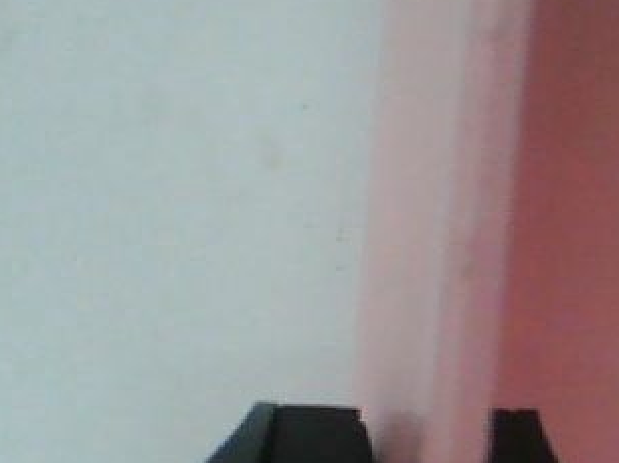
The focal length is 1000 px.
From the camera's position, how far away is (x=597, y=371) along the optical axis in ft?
0.576

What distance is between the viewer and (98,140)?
0.187 meters

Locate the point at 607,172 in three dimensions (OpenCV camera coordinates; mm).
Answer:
(52, -10, 173)

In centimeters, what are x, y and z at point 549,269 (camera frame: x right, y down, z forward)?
(4.3, 0.7, 17.6)

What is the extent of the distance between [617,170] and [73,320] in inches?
4.07

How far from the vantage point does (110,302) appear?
190mm

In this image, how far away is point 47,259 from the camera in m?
0.189

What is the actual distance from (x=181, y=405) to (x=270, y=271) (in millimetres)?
31

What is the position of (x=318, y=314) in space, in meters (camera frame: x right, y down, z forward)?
(0.002, 0.016, 0.190)

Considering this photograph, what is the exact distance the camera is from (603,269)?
174 mm

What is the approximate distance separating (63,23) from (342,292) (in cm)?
7.0

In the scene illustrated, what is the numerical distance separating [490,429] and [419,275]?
0.186ft

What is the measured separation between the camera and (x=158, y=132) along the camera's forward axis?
0.187 metres

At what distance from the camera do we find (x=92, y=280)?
0.190m

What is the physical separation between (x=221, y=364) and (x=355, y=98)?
5.7 centimetres

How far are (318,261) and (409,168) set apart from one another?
3.0 cm

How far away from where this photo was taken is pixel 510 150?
17.6cm

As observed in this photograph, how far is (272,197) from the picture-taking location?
18.8 centimetres
